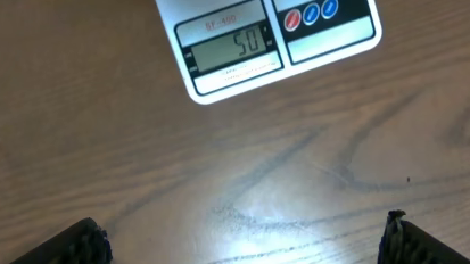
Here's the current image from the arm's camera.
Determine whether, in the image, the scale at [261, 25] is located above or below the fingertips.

above

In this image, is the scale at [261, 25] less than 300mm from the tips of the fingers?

yep

